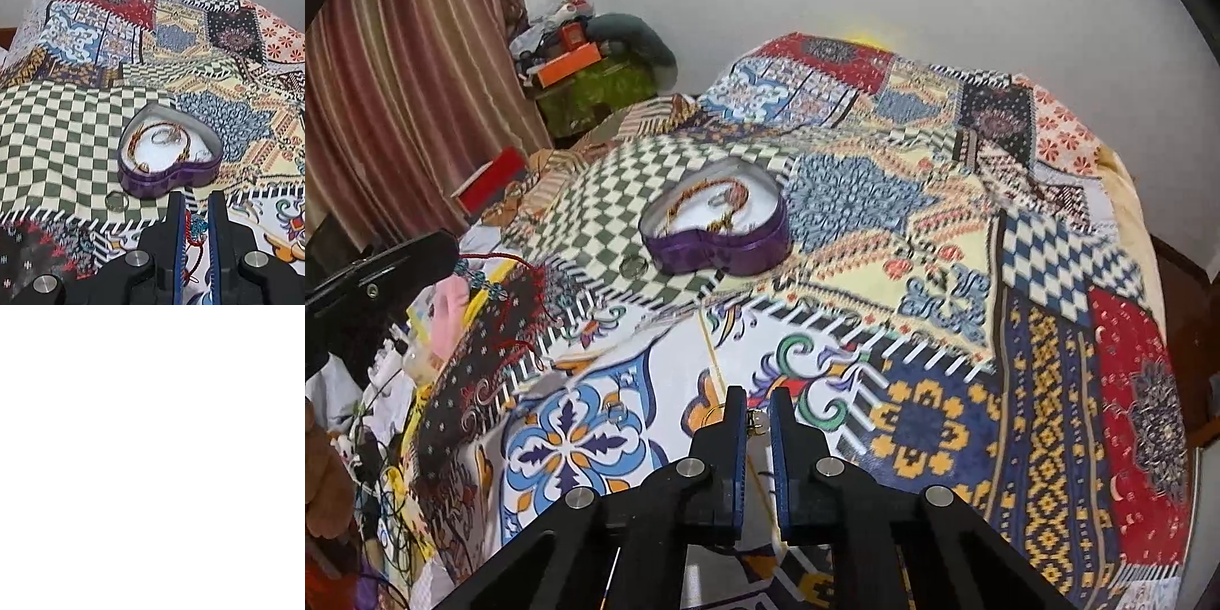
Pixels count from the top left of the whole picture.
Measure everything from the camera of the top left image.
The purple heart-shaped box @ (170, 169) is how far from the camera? The range from the camera to the purple heart-shaped box @ (170, 169) is 0.258 metres.
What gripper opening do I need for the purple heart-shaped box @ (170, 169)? Edge to edge, the purple heart-shaped box @ (170, 169) spans 0.099 metres.
